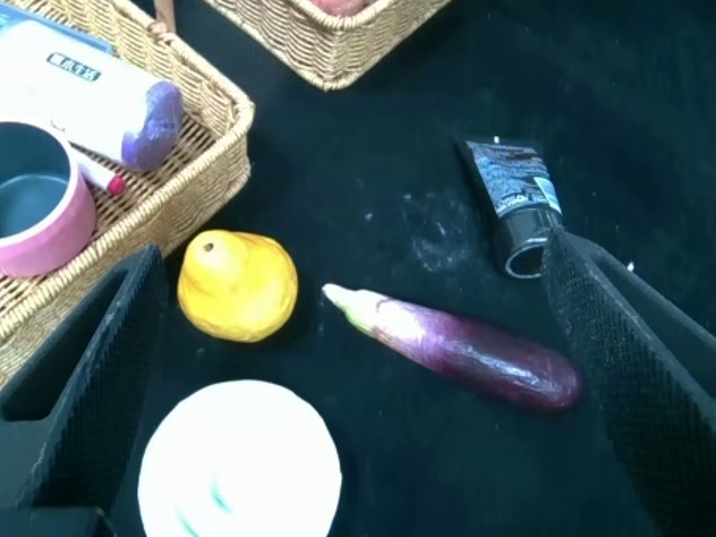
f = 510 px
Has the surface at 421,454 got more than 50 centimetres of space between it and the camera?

No

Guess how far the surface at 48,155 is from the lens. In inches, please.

12.4

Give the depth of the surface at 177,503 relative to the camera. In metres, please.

0.256

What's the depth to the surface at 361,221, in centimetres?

38.3

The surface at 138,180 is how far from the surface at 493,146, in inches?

11.0

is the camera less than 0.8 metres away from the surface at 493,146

Yes

